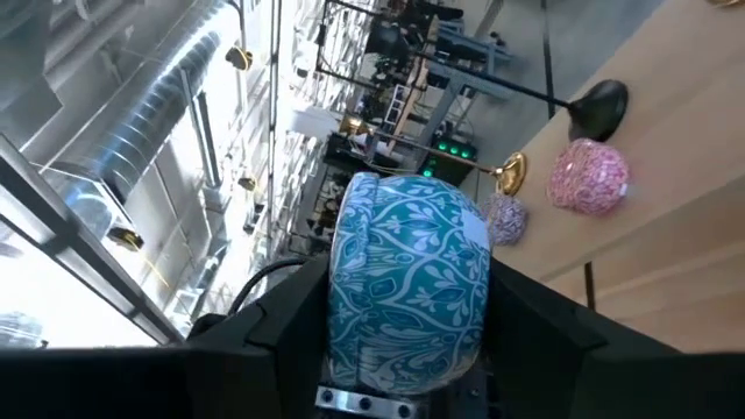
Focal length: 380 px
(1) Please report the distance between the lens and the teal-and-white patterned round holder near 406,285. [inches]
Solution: 3 inches
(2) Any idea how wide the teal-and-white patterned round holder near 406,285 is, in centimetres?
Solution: 4 centimetres
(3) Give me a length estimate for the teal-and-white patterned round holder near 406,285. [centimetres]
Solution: 6 centimetres
